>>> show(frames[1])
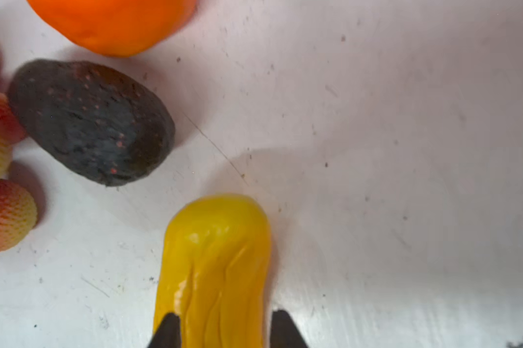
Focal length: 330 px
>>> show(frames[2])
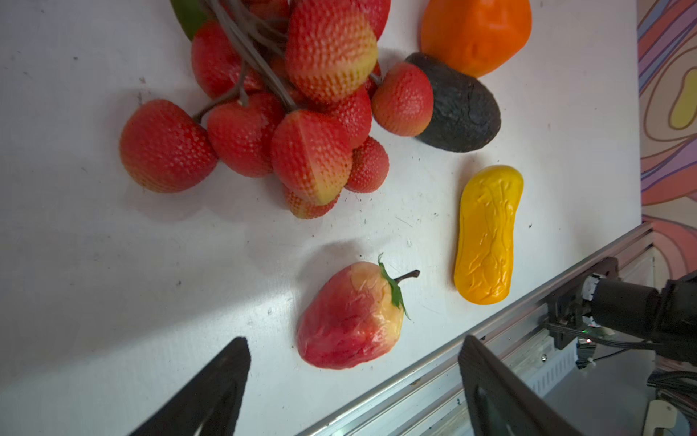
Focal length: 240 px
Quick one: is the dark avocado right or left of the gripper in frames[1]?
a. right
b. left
b
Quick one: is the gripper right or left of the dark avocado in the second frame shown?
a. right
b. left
b
